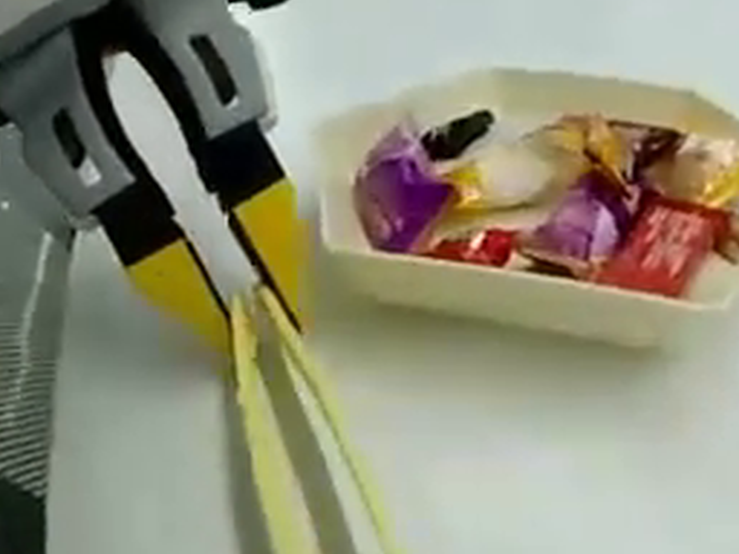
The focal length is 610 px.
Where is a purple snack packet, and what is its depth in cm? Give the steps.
Location: (399, 197)
Edge pixels: (365, 227), (430, 162)
Apparent size = √((430 − 365)² + (227 − 162)²) = 92 px
Actual size ≈ 3.5 cm
Distance = focal length × actual size / apparent size = 610 × 3.5 / 92 = 23.2 cm
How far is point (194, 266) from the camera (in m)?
0.179
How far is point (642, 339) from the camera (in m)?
0.163
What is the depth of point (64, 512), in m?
0.163
